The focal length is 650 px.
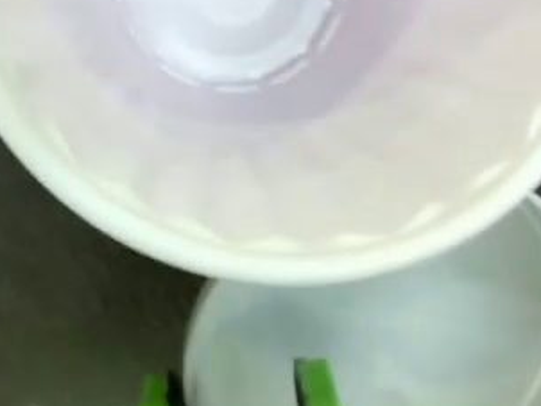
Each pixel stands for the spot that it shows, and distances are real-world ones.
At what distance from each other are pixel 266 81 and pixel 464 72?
6.7 cm

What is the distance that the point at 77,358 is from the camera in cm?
20.7

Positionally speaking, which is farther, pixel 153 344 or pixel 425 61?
pixel 153 344

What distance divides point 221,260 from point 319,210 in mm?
26

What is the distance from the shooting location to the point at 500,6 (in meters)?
0.116

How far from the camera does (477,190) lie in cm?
10.2

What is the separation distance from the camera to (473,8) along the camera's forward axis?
12.3 cm

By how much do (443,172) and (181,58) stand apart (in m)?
0.089

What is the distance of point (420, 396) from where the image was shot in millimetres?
169

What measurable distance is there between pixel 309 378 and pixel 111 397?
0.363 ft

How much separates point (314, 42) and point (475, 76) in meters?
0.064

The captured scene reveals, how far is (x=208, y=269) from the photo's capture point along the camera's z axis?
0.089 m

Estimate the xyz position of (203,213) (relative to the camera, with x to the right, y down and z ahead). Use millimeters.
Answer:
(-10, 2, 96)

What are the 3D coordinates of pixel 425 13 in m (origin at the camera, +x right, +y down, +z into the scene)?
(0.035, -0.041, 0.138)

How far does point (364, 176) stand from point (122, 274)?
109 mm

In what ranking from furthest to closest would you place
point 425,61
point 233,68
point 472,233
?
point 233,68 → point 425,61 → point 472,233

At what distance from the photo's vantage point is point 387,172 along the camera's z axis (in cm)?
11.7

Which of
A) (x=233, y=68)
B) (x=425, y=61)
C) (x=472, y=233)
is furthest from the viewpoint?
(x=233, y=68)

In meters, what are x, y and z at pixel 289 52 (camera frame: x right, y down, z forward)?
(0.006, -0.041, 0.177)

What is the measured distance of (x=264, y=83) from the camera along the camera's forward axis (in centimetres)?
17.6

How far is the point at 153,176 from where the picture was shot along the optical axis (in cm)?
9.7

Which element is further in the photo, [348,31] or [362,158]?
[348,31]

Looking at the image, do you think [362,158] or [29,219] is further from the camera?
[29,219]
